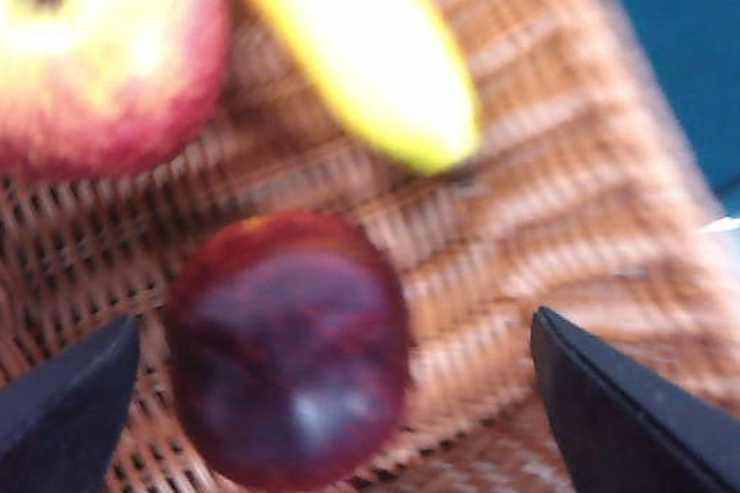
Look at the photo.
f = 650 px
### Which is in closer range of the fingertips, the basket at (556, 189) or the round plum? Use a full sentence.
Between the basket and the round plum, the end effector is closest to the round plum.

